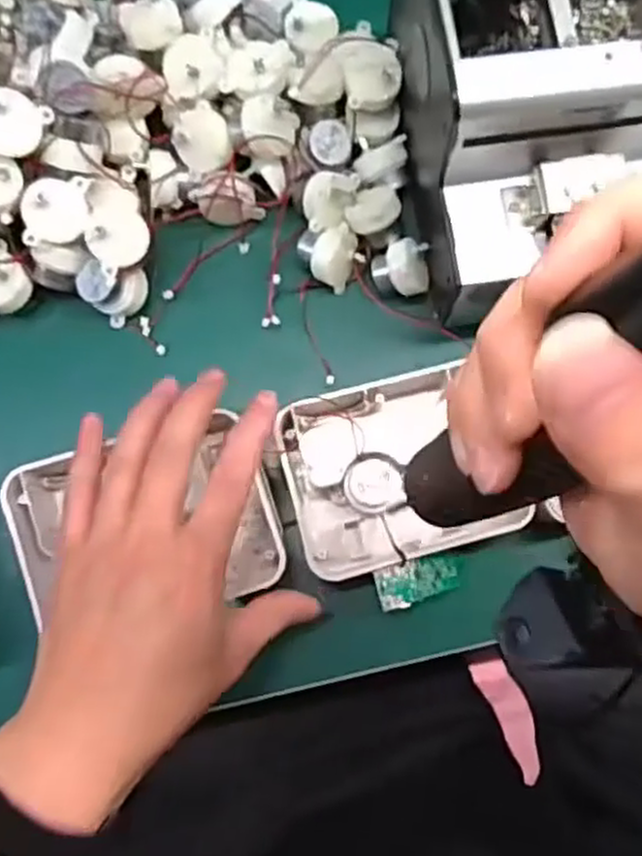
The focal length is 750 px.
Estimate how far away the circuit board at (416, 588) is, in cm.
41.6
